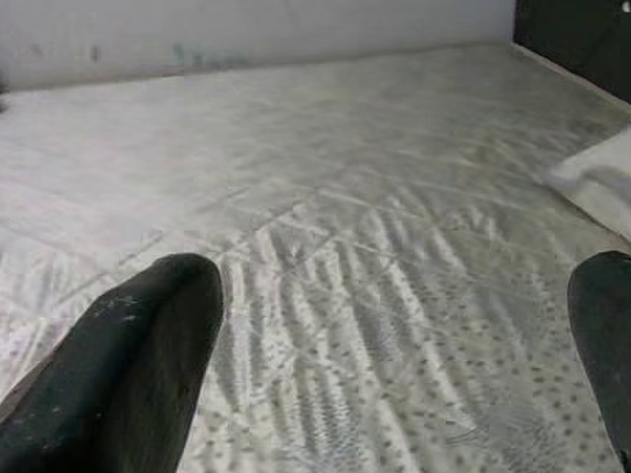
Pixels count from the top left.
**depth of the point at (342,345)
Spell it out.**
Fifty-five centimetres.

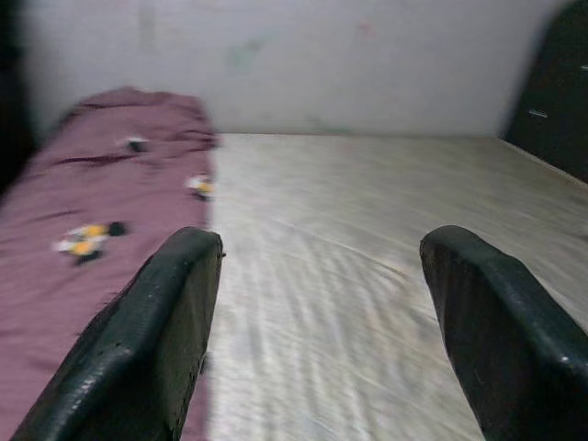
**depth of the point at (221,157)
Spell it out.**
One hundred nineteen centimetres.

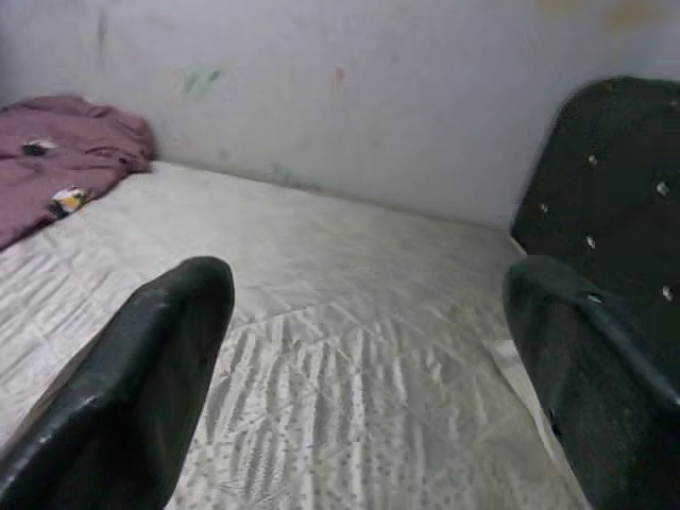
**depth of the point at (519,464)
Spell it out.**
Sixty-two centimetres.

